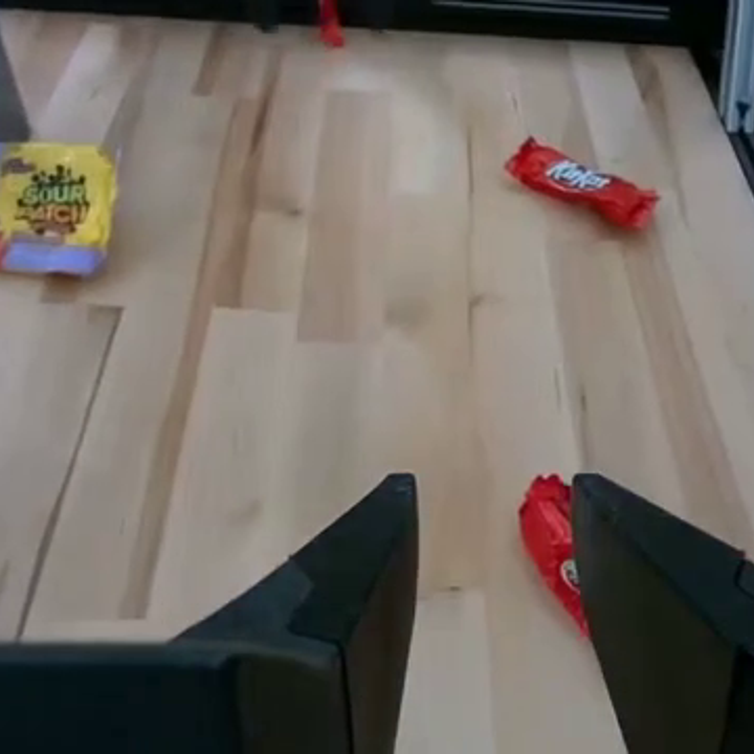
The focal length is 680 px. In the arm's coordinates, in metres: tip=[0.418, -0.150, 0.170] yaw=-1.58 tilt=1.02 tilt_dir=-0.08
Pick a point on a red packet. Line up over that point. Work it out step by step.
Red packet: pixel (553, 549)
Where the gripper would land: (418, 726)
Error right in the picture ≈ 0.049 m
Error up in the picture ≈ 0.058 m
Picture right, in the arm's axes = (cos(yaw), sin(yaw)) = (cos(-1.58), sin(-1.58)) = (-0.009, -1.000)
Picture up, in the arm's axes = (-sin(yaw), cos(yaw)) = (1.000, -0.009)
Move = error right × picture right + error up × picture up = 0.049 × (-0.009, -1.000) + 0.058 × (1.000, -0.009) = (0.058, -0.050) m
Target = tip + move = (0.418, -0.150) + (0.058, -0.050) = (0.476, -0.200) m
Length of the move = √(0.058² + (-0.050)²) = 0.077 m
Lined up before moving (within 0.02 m)? 0.077 ≥ 0.02, so no
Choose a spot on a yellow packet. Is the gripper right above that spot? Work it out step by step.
Yellow packet: pixel (42, 208)
Where the gripper would land: (418, 726)
Error right in the picture ≈ -0.203 m
Error up in the picture ≈ 0.240 m
Picture right, in the arm's axes = (cos(yaw), sin(yaw)) = (cos(-1.58), sin(-1.58)) = (-0.009, -1.000)
Picture up, in the arm's axes = (-sin(yaw), cos(yaw)) = (1.000, -0.009)
Move = error right × picture right + error up × picture up = -0.203 × (-0.009, -1.000) + 0.240 × (1.000, -0.009) = (0.242, 0.201) m
Target = tip + move = (0.418, -0.150) + (0.242, 0.201) = (0.660, 0.051) m
Length of the move = √(0.242² + 0.201²) = 0.315 m
Lined up (within 0.02 m)? 0.315 ≥ 0.02, so no
